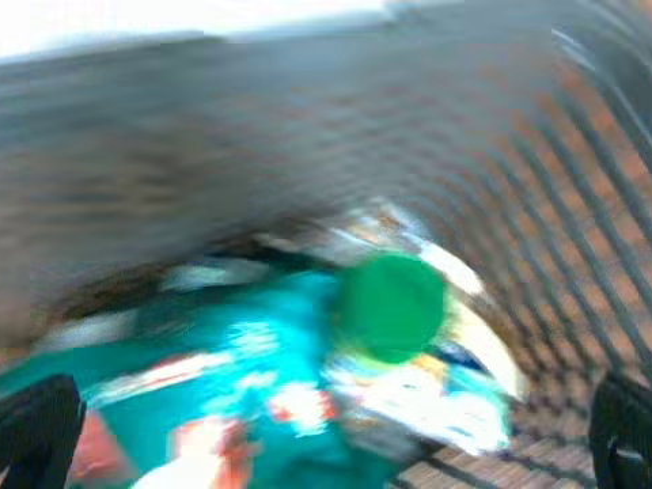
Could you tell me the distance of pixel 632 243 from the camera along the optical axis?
31.2 cm

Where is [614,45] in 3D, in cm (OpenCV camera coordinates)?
(17.4, -12.1, 27.8)

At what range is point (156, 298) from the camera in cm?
33.3

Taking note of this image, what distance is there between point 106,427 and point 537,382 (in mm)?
353

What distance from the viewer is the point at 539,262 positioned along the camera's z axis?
1.233ft

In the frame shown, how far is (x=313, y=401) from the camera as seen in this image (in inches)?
12.49

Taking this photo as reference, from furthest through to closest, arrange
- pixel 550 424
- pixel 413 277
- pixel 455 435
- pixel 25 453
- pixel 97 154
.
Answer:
1. pixel 550 424
2. pixel 455 435
3. pixel 413 277
4. pixel 97 154
5. pixel 25 453

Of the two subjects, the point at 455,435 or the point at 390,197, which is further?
the point at 390,197

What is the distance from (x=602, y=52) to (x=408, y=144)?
5.01 inches

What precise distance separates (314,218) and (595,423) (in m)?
0.30

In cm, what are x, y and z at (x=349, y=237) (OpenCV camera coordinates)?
(2.1, -0.7, 40.4)

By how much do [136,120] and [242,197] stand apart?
11.1 cm

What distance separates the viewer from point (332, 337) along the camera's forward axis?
325mm

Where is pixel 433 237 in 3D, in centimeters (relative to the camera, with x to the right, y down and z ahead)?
(11.2, -0.8, 47.3)

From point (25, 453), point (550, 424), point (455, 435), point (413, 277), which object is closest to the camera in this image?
point (25, 453)

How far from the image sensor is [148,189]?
247 millimetres

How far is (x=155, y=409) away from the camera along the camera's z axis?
262mm

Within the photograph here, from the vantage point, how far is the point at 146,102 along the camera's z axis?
7.57 inches

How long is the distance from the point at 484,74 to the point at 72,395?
27.4cm

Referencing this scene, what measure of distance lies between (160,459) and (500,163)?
33.4 cm

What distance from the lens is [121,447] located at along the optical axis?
250 millimetres

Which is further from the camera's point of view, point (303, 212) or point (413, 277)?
point (303, 212)

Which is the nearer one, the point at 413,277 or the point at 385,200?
the point at 413,277
